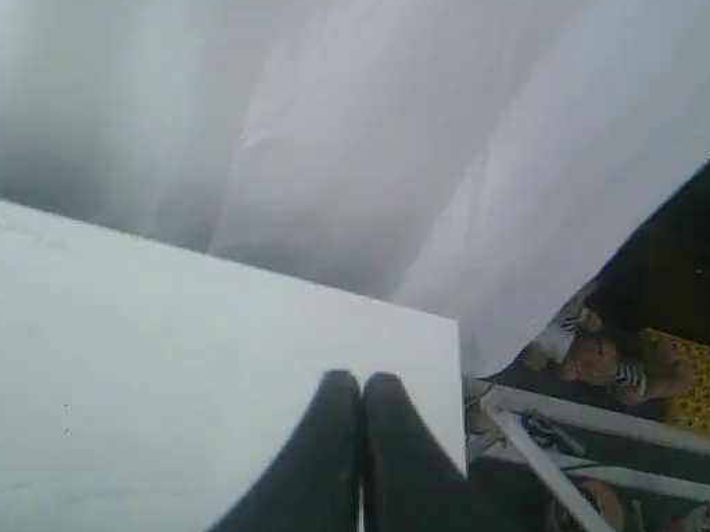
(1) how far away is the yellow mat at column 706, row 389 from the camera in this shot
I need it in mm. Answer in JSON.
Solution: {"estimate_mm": 1808}
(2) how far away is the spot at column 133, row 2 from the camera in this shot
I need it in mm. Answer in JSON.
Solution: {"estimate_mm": 572}
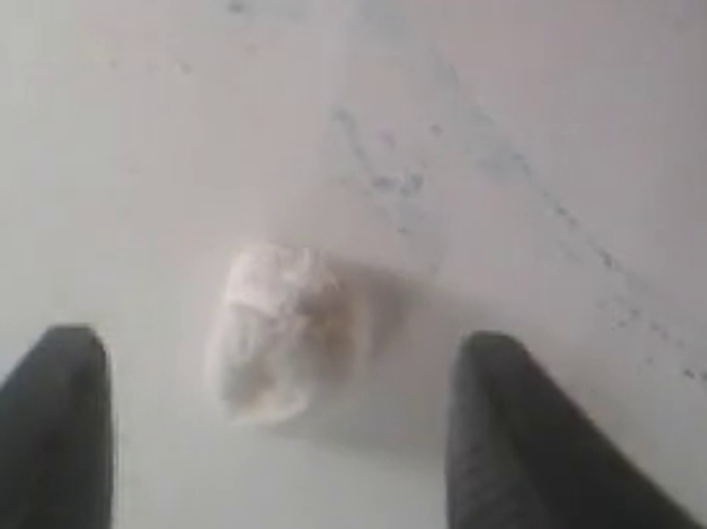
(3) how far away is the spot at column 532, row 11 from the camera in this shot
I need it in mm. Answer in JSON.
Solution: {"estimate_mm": 146}
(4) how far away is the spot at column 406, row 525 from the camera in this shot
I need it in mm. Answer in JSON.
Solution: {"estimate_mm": 163}
